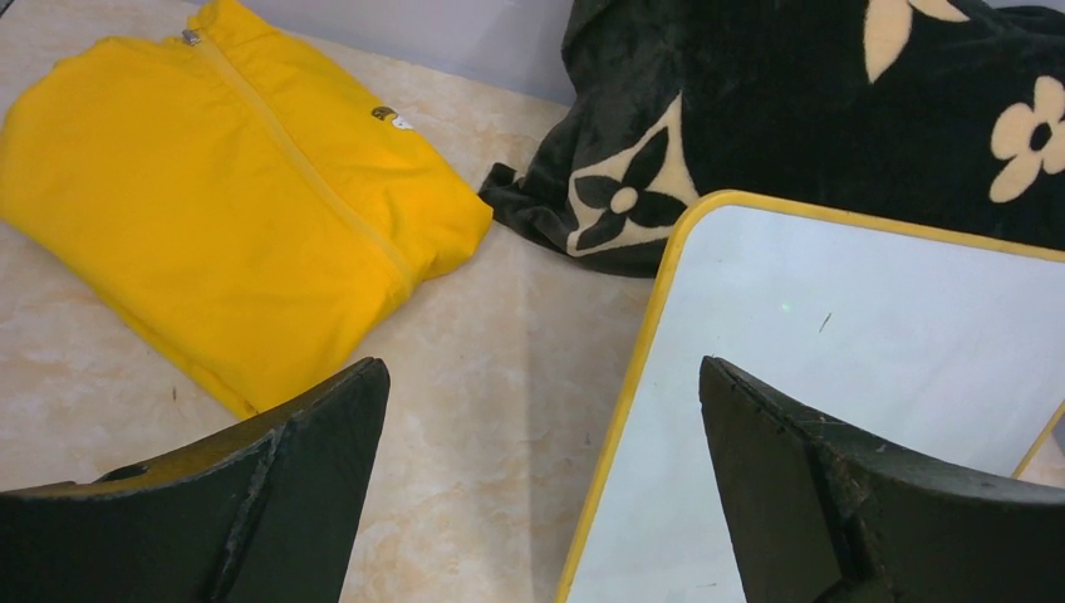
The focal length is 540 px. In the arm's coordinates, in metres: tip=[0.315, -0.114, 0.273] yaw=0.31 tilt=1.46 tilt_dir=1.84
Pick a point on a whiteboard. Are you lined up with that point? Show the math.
Whiteboard: at (893, 319)
Spot straight below the gripper: (410, 538)
Error right in the picture ≈ 0.218 m
Error up in the picture ≈ 0.087 m
Picture right, in the arm's axes = (cos(yaw), sin(yaw)) = (cos(0.31), sin(0.31)) = (0.952, 0.305)
Picture up, in the arm's axes = (-sin(yaw), cos(yaw)) = (-0.305, 0.952)
Move = error right · picture right + error up · picture up = 0.218 · (0.952, 0.305) + 0.087 · (-0.305, 0.952) = (0.181, 0.149) m
Target = tip + move = (0.315, -0.114) + (0.181, 0.149) = (0.496, 0.035) m
Distance to move = √(0.181² + 0.149²) = 0.234 m
Lined up (within 0.02 m)? 0.234 ≥ 0.02, so no
